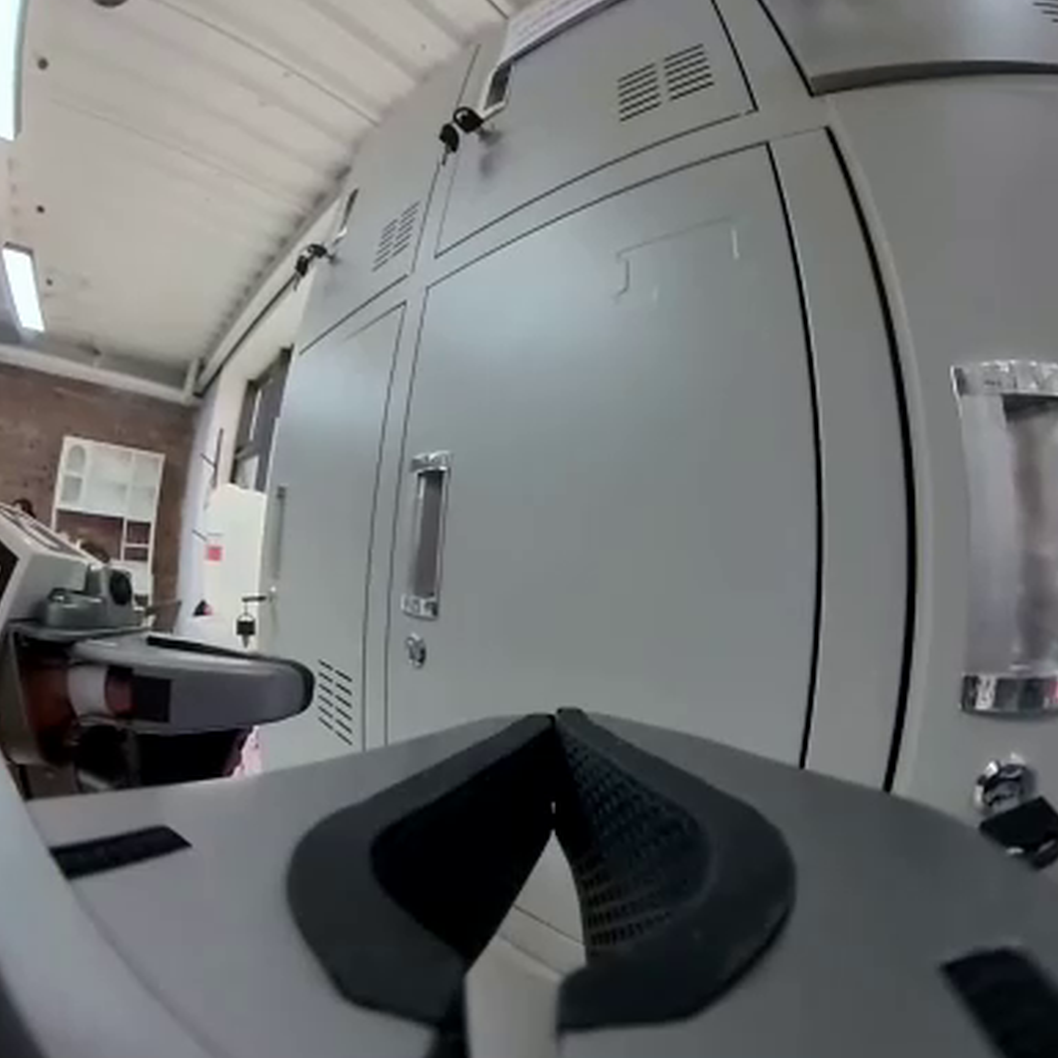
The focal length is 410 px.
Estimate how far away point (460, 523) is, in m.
0.243
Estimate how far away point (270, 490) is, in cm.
47.7
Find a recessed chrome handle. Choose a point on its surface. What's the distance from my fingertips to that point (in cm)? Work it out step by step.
Where the fingertips would meet: pixel (520, 706), depth ~ 10.7 cm
Recessed chrome handle: pixel (430, 468), depth ~ 26.9 cm
Forward = object depth - fingertip depth = 26.9 - 10.7 = 16.2 cm
Right of the fingertips ~ -7.0 cm
Down from the fingertips ~ -8.1 cm
Total distance = sqrt(forward**2 + right**2 + down**2) = sqrt(16.2**2 + (-7.0)**2 + (-8.1)**2) = 19.4 cm
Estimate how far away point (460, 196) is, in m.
0.303
